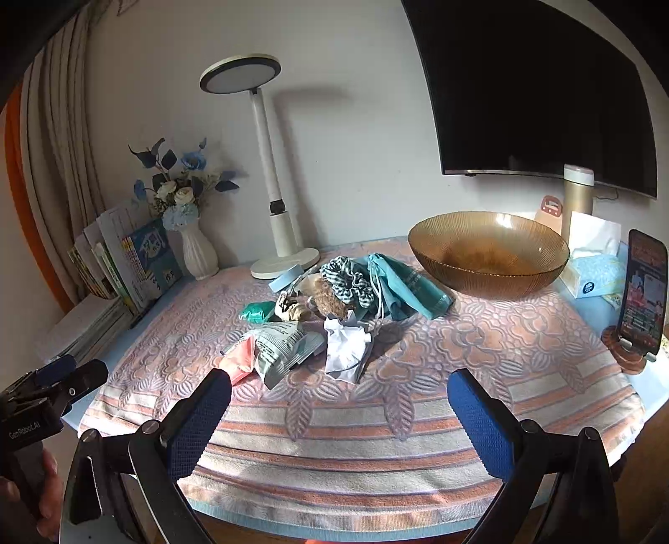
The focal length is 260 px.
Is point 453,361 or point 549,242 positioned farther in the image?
point 549,242

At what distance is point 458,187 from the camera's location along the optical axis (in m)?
0.56

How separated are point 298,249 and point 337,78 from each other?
0.44 metres

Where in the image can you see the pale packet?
(289, 350)

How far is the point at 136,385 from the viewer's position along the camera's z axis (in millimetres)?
323

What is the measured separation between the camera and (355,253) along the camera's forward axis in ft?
1.88

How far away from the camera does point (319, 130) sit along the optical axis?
52.3 cm

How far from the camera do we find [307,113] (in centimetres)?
49.9

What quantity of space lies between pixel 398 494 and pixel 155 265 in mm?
777

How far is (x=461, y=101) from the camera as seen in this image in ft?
1.18

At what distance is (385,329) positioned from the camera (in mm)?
349

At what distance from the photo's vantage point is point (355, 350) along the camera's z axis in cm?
30.9

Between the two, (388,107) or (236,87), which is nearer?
(236,87)

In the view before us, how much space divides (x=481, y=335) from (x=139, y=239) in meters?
0.81

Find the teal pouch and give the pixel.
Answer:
[408,289]

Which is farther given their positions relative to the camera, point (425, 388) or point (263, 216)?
point (263, 216)

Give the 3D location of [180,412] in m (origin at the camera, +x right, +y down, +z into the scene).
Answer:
(-0.053, 0.040, 0.069)

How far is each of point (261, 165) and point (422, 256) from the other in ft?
1.58

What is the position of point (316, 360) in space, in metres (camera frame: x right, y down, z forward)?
(-0.026, 0.083, 0.323)
